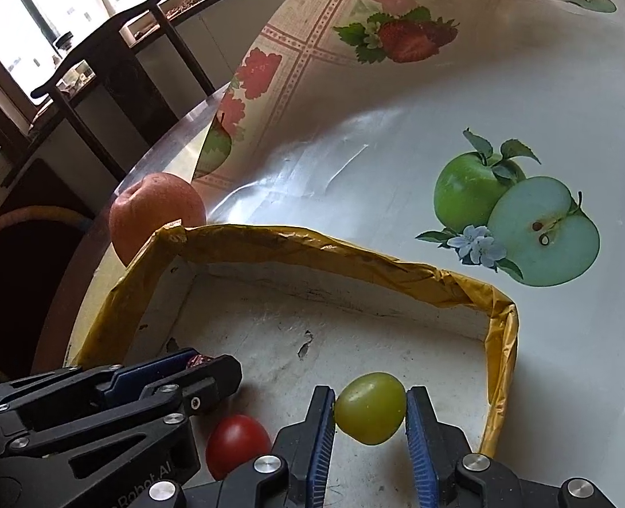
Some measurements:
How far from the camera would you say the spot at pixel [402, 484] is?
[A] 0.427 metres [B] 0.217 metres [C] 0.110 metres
C
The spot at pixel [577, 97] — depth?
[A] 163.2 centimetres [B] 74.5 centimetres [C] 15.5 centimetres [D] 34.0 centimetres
C
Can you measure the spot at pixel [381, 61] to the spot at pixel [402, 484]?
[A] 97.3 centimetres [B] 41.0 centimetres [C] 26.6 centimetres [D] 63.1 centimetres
C
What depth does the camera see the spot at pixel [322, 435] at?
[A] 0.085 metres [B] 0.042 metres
A
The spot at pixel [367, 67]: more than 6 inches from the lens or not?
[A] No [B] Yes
B
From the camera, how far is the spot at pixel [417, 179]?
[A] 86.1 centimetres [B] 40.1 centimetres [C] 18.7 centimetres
C
